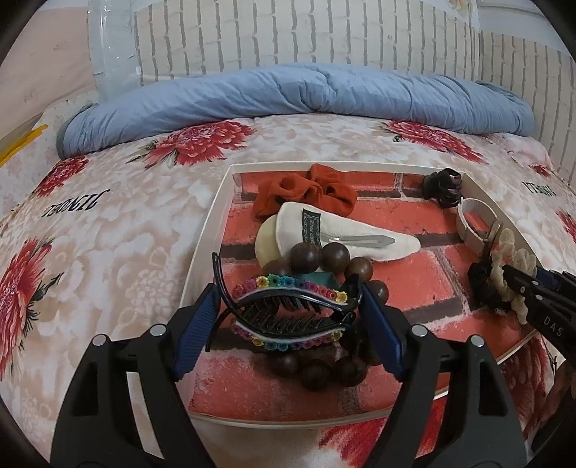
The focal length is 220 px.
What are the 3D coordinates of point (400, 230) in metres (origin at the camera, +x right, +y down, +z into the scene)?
(0.112, 0.001, 0.201)

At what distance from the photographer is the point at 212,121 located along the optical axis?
20.75 inches

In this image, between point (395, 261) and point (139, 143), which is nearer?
point (395, 261)

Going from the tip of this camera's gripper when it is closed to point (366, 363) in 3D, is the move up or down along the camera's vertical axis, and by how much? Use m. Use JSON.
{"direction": "down", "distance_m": 0.039}

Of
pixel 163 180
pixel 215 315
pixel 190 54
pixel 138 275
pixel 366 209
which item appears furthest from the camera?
pixel 190 54

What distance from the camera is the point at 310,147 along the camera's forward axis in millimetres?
358

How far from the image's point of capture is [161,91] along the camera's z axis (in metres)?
0.494

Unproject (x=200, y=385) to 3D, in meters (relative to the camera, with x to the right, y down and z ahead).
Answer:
(-0.052, 0.094, 0.102)

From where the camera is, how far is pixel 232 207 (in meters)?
0.232

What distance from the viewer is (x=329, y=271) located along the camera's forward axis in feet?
0.441

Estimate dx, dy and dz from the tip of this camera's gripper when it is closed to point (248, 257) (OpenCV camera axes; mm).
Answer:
(-32, -11, 50)

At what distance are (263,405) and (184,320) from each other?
0.234 ft

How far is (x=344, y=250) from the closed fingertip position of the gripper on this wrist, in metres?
0.042

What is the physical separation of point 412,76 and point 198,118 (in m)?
0.724

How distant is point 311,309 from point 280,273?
0.090ft

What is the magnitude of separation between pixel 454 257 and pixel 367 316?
0.149 metres

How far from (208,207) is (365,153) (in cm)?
26.0

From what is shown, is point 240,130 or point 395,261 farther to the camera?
point 240,130

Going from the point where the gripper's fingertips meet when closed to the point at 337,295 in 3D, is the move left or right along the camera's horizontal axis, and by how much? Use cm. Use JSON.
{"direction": "right", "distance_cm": 2.6}

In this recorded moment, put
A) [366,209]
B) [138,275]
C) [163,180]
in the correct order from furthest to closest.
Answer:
[163,180] > [366,209] > [138,275]

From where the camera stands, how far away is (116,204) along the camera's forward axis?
0.256m

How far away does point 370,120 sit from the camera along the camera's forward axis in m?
0.529

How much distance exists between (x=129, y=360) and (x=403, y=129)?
0.636m

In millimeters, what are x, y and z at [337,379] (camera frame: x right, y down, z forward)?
(28, 86, 104)

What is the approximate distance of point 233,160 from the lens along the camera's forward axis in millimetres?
337

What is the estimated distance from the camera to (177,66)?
2.338ft

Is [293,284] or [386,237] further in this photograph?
[386,237]
